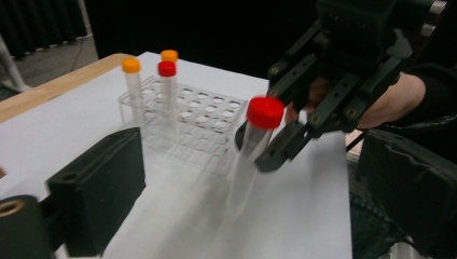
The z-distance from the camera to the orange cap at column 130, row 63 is 11 in.
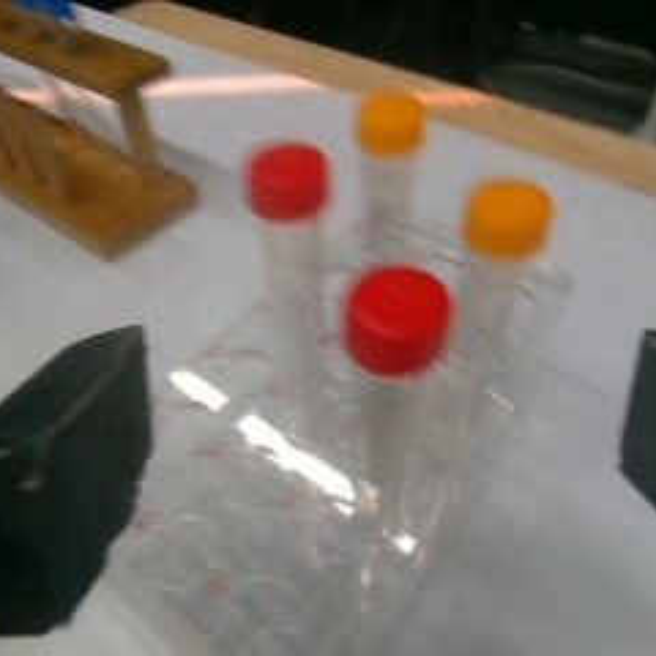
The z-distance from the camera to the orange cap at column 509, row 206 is 5 in.
